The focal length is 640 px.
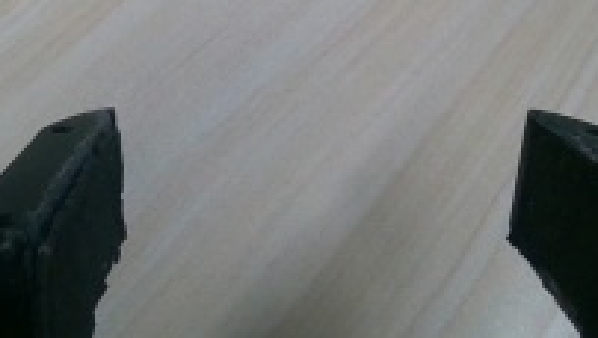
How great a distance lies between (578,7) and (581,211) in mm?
111

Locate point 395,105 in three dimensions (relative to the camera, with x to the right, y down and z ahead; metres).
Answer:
(0.024, -0.016, 0.162)

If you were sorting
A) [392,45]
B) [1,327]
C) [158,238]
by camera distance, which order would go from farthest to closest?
[392,45], [158,238], [1,327]

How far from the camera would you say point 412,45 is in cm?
16.9

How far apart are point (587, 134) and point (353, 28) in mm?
87

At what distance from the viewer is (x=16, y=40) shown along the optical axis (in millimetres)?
157

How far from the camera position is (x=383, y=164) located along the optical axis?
0.157 meters

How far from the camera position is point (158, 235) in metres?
0.144

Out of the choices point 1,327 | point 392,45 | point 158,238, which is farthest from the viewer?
point 392,45

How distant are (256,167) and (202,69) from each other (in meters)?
0.029

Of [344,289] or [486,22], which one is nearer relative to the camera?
[344,289]

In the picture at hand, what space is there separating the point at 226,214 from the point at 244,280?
1.5 cm

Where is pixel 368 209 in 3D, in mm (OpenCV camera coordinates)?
(16, 9, 152)

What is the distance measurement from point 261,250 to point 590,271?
7.5 centimetres

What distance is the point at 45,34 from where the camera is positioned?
159mm

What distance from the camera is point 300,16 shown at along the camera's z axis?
16.9cm

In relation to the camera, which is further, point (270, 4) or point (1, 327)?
point (270, 4)

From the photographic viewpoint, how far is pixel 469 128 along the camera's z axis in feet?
0.533

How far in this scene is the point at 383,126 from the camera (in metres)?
0.160

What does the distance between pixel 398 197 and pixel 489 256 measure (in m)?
0.024

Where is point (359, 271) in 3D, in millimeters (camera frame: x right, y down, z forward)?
(13, 22, 147)

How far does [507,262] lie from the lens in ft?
0.497

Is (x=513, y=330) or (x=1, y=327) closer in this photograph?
(x=1, y=327)
